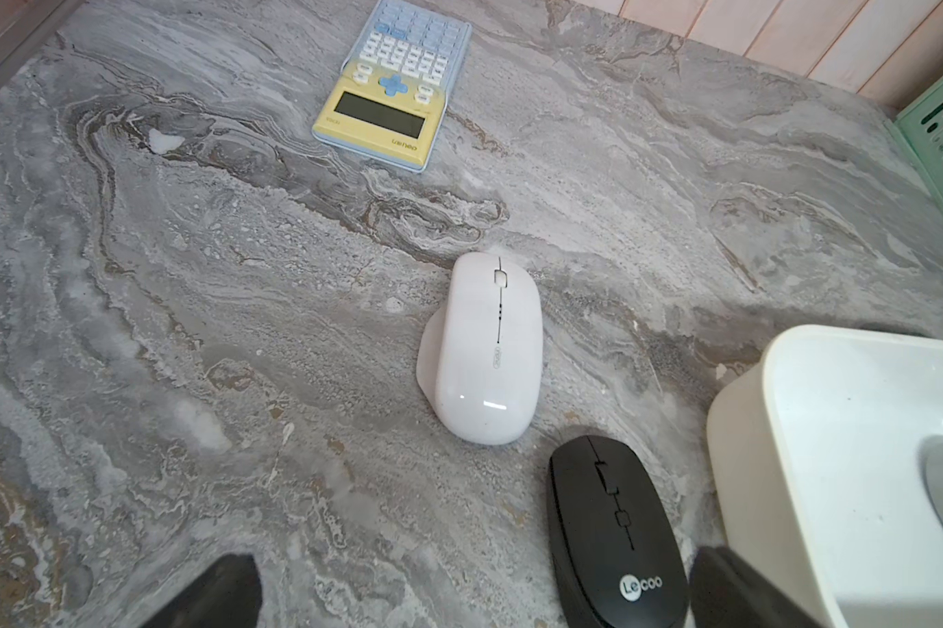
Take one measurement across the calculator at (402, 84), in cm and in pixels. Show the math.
True span ~ 7.9 cm
Endpoints: (344, 64), (447, 100)
Apparent span = sqrt((447 - 344)**2 + (100 - 64)**2) = 109 px
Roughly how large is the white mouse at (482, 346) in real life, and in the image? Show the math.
True span ~ 10.2 cm
Endpoints: (469, 440), (495, 255)
Apparent span = sqrt((495 - 469)**2 + (440 - 255)**2) = 187 px
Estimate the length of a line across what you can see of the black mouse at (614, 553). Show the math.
True span ~ 5.8 cm
Endpoints: (553, 566), (675, 541)
Apparent span = sqrt((675 - 553)**2 + (566 - 541)**2) = 125 px
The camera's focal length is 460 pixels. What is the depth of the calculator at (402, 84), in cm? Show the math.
Depth = focal length * true span / apparent span = 460 * 7.9 / 109 = 33.3 cm
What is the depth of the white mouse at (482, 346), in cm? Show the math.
Depth = focal length * true span / apparent span = 460 * 10.2 / 187 = 25.1 cm
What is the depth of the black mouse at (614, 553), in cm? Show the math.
Depth = focal length * true span / apparent span = 460 * 5.8 / 125 = 21.3 cm
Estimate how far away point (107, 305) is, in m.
0.238
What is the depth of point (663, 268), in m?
0.329
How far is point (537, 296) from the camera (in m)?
0.273
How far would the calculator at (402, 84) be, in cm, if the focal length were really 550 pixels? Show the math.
Depth = focal length * true span / apparent span = 550 * 7.9 / 109 = 39.9 cm
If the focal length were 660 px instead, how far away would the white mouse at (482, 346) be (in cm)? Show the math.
Depth = focal length * true span / apparent span = 660 * 10.2 / 187 = 36.0 cm
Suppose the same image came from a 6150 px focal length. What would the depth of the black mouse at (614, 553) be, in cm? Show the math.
Depth = focal length * true span / apparent span = 6150 * 5.8 / 125 = 285.4 cm
